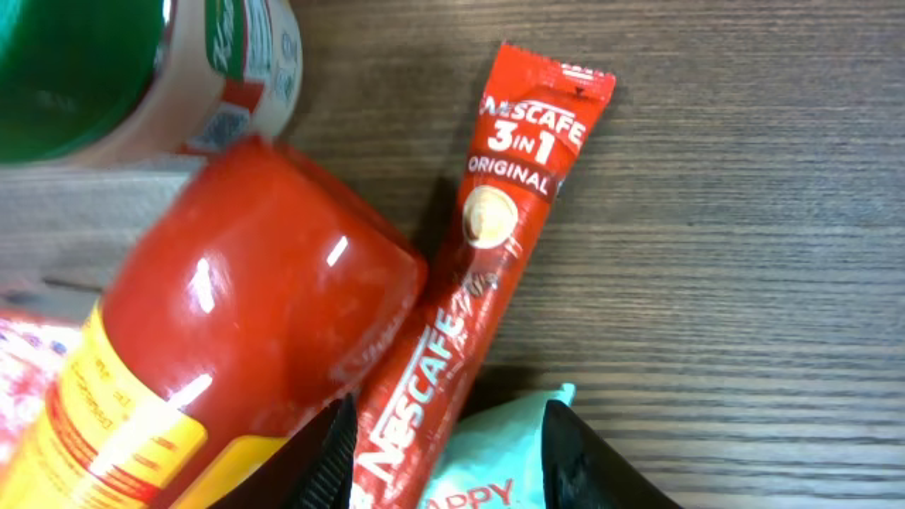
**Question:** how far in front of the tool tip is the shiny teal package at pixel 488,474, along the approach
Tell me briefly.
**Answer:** Roughly 1.3 cm.

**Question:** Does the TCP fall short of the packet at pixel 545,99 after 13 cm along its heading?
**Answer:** No

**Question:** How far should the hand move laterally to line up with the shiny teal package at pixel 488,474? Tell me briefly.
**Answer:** 1.1 cm to the right, approximately.

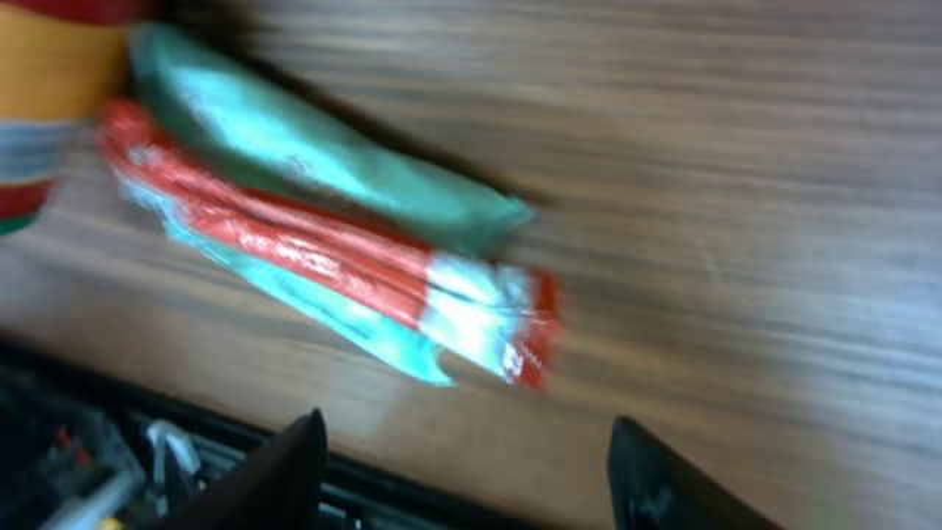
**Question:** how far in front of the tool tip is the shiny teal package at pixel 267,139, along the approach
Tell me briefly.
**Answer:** Roughly 7.3 cm.

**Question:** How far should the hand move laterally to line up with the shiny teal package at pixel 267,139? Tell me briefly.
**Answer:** 6.0 cm to the left, approximately.

